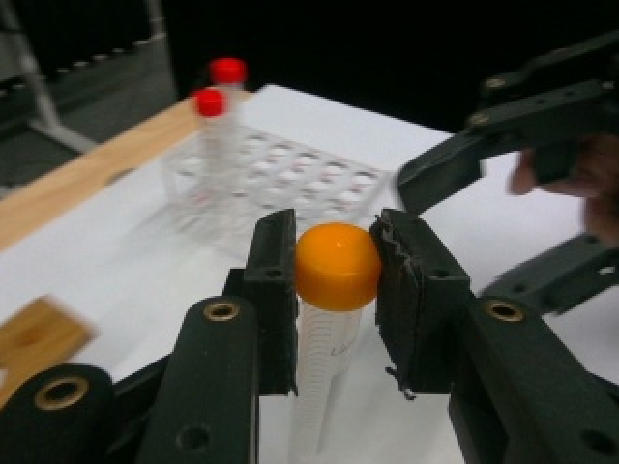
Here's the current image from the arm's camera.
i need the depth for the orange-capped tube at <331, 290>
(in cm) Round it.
Estimated at 9 cm.

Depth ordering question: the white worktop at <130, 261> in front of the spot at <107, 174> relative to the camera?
Yes

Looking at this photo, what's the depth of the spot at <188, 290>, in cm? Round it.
31 cm or so.

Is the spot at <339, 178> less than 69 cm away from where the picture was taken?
Yes

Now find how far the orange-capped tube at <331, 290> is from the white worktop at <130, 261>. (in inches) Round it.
Approximately 11 in.

